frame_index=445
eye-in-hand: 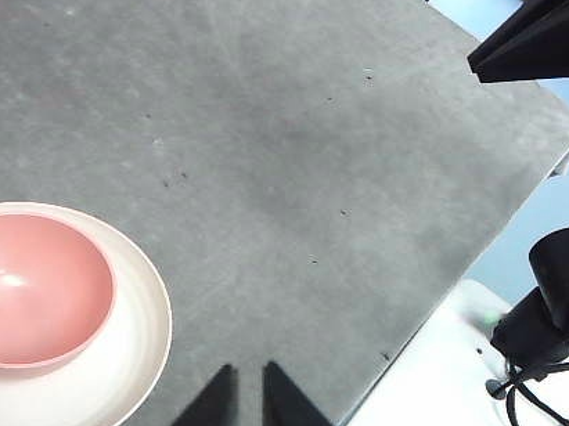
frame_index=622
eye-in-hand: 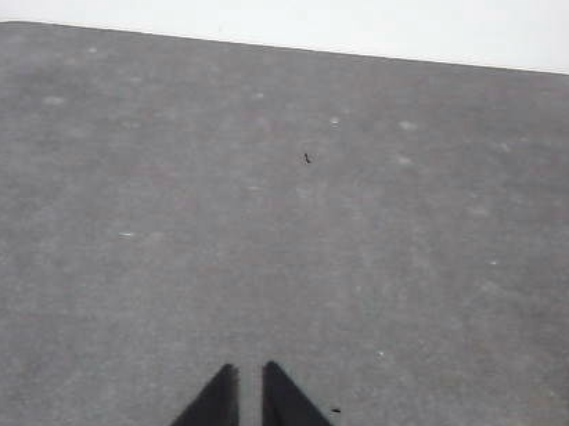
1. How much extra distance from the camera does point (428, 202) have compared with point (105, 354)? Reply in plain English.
Subtracting the depth of point (105, 354) from that of point (428, 202) gives 16.4cm.
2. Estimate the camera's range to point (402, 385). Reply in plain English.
Looking through the camera, point (402, 385) is about 29.5cm away.
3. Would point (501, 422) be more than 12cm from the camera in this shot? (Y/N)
Y
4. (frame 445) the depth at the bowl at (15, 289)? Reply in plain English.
From where the picture was taken, the bowl at (15, 289) is about 45.8cm away.
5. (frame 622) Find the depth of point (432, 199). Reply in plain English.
Measured from the camera, point (432, 199) is 45.7cm away.
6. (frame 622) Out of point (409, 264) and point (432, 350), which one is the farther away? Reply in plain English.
Comparing point (432, 350) and point (409, 264), the more distant object is point (409, 264).
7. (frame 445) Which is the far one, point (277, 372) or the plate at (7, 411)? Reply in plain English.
Out of point (277, 372) and the plate at (7, 411), the one further from the camera is the plate at (7, 411).
